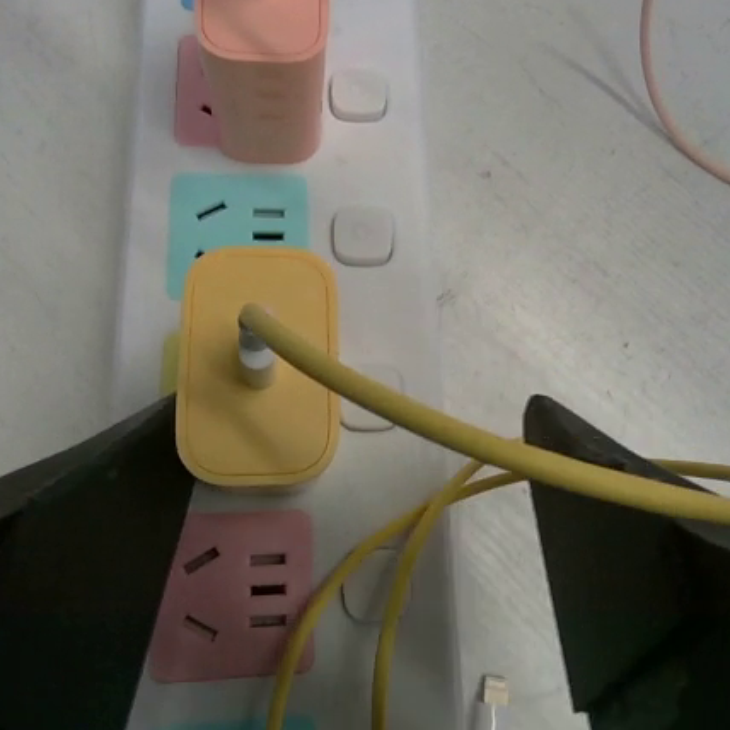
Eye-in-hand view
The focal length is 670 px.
<question>How deep is the pink plug at 258,74 relative to the fingertips, in the gripper's pointing direction? Roughly is fine.</question>
<answer>Around 2 inches.</answer>
<question>Which is closer to the end-of-arm tool, the yellow plug at 258,365 or the white power strip?</question>
<answer>The yellow plug.</answer>
<question>does the tool need to go right to center on the pink plug at 258,74</question>
<answer>No.</answer>
